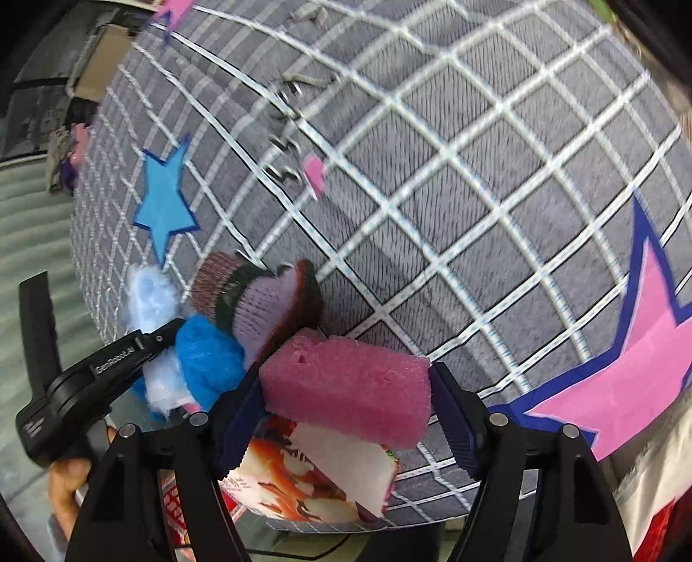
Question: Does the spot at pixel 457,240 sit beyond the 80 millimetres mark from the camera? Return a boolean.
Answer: True

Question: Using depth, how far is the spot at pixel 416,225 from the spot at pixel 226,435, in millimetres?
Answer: 119 millimetres

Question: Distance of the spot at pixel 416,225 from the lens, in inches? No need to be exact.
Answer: 5 inches

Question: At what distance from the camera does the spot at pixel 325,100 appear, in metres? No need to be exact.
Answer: 0.12 metres

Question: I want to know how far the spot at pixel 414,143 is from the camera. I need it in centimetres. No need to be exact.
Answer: 11 centimetres

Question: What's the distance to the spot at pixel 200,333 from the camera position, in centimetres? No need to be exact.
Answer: 15 centimetres

